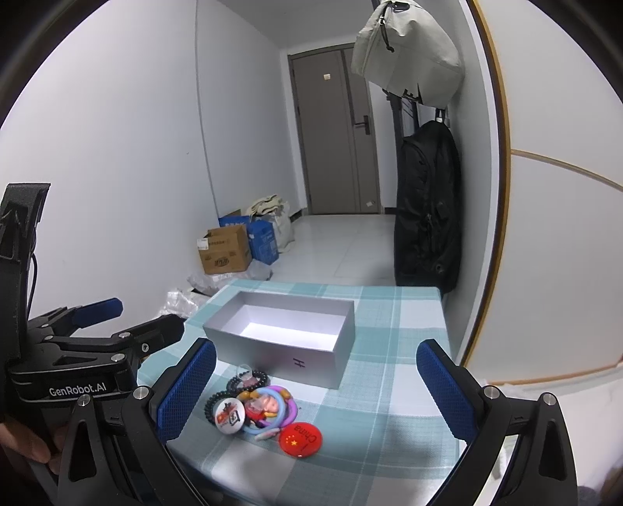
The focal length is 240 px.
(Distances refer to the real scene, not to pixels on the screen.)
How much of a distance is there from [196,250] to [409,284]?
1.19m

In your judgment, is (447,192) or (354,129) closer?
(447,192)

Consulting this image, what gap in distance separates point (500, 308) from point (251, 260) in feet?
4.15

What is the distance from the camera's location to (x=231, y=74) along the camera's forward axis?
1286mm

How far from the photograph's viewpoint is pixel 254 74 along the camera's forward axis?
1.55 m

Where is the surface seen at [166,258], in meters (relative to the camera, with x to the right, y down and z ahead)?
(-0.790, -0.062, 1.082)

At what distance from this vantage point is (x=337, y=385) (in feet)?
0.81

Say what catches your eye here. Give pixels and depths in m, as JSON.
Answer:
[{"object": "red China badge", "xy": [300, 439], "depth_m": 0.187}, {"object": "open silver box", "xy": [273, 352], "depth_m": 0.252}, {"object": "white pin badge", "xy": [230, 415], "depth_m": 0.201}]

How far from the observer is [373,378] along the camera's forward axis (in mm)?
256

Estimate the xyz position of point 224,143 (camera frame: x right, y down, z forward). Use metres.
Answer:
(-0.641, -0.879, 1.406)

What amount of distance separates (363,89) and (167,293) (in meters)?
2.46

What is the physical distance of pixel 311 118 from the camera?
7.291ft

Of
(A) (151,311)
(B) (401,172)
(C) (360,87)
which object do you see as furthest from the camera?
(C) (360,87)

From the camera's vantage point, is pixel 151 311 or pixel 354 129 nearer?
pixel 151 311

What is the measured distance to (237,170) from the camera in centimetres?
158.4

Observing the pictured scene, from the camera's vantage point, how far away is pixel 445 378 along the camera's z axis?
0.07 m

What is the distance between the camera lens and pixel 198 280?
122.6cm

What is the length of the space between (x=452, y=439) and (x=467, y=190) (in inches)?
18.17
